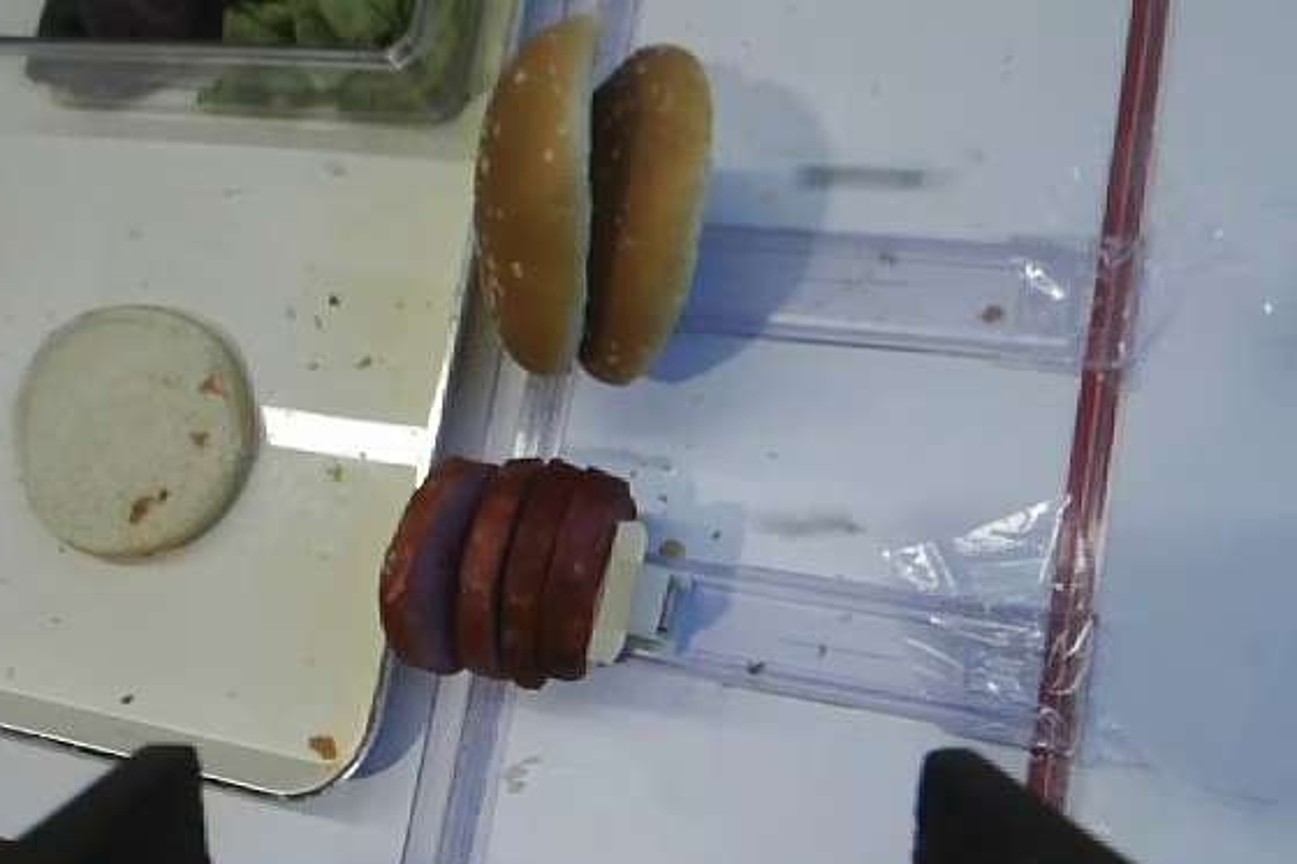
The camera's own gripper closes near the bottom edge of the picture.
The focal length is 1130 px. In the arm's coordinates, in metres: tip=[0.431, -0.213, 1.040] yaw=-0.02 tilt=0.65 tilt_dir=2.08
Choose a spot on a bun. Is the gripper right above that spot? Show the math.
Bun: at (533, 195)
Spot straight below the gripper: (831, 760)
Gap right in the picture ≈ -0.054 m
Gap up in the picture ≈ 0.136 m
Picture right, in the arm's axes = (cos(yaw), sin(yaw)) = (cos(-0.02), sin(-0.02)) = (1.000, -0.020)
Picture up, in the arm's axes = (-sin(yaw), cos(yaw)) = (0.020, 1.000)
Move = gap right * picture right + gap up * picture up = -0.054 * (1.000, -0.020) + 0.136 * (0.020, 1.000) = (-0.051, 0.137) m
Target = tip + move = (0.431, -0.213) + (-0.051, 0.137) = (0.380, -0.076) m
Distance to move = sqrt((-0.051)^2 + 0.137^2) = 0.146 m
Lined up (within 0.02 m)? 0.146 >= 0.02, so no
